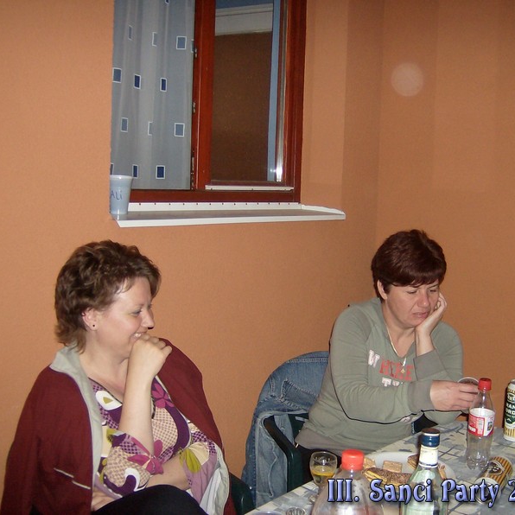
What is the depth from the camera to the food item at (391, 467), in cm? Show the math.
Opposite edges: (382, 465), (401, 468)
Actual size across the view ≈ 5.0 cm
Apparent size = sqrt((401 - 382)^2 + (468 - 465)^2) = 19 px
Focal length ≈ 720 px
Depth = focal length * actual size / apparent size = 720 * 5.0 / 19 = 189.5 cm
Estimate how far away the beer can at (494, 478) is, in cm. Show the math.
Opposite edges: (508, 459), (485, 496)
Actual size across the view ≈ 10.2 cm
Apparent size = sqrt((508 - 485)^2 + (496 - 459)^2) = 44 px
Depth = focal length * actual size / apparent size = 720 * 10.2 / 44 = 166.9 cm
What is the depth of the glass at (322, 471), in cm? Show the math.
Opposite edges: (321, 450), (321, 487)
Actual size across the view ≈ 8.4 cm
Apparent size = 487 - 450 = 37 px
Depth = focal length * actual size / apparent size = 720 * 8.4 / 37 = 163.5 cm
